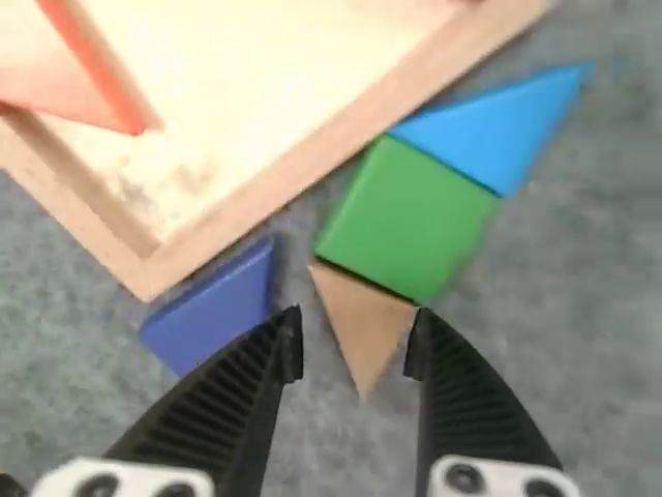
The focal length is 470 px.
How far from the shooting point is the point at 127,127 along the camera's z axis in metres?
0.108

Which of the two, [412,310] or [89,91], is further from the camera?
[412,310]

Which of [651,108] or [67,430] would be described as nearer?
[651,108]

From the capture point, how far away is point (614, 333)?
5.78 inches

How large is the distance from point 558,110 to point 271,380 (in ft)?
0.303

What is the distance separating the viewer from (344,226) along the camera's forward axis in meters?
0.121

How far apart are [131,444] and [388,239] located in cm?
7.5

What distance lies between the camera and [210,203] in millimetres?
122

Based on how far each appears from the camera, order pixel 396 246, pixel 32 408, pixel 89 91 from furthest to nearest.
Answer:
pixel 32 408, pixel 396 246, pixel 89 91

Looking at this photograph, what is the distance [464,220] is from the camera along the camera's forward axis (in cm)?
12.3

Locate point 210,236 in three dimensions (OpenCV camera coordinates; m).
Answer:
(-0.029, -0.002, 0.120)

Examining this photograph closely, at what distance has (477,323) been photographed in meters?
0.143

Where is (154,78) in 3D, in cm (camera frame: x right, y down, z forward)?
(-4.0, -3.8, 11.1)

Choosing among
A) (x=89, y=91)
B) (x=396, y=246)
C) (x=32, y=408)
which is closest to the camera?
(x=89, y=91)

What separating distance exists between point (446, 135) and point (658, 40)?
57 millimetres

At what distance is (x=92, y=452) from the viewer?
158mm

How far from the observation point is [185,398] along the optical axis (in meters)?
0.091

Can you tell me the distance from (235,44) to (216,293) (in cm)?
6.3

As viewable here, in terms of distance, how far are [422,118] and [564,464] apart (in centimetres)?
13.7

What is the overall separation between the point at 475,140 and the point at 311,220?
47 mm

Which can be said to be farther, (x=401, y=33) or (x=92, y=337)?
(x=92, y=337)

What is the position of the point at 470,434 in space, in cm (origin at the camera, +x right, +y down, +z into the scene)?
(2.6, 3.4, 8.4)

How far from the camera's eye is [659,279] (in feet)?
0.459
